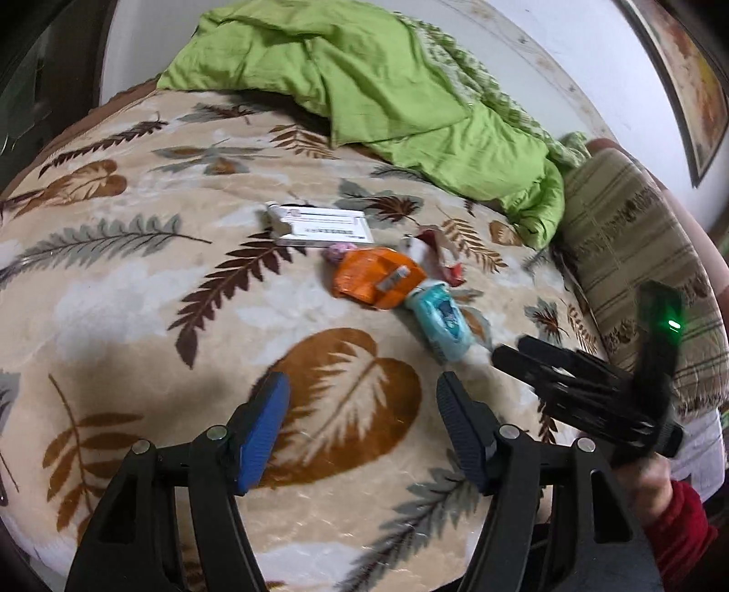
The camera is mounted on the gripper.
What is the distance between the camera and the white box located at (321, 226)? 289 millimetres
Please estimate how far the white box located at (321, 226) lies from the orange wrapper located at (375, 278). 91 millimetres
If you measured straight from the green quilt located at (387, 86) to the leaf-patterned blanket located at (136, 291) with a ruler, what would you get? 519 millimetres
The green quilt located at (387, 86) and the orange wrapper located at (375, 278): which one is nearer to the camera? the orange wrapper
Please determine how far apart the red wrapper located at (439, 252) and pixel (469, 140) are. 457 millimetres
What's the camera's distance to pixel (467, 292)? 367 millimetres
How far are pixel (471, 154) and the light-blue packet located at (439, 321) from each other? 508 millimetres
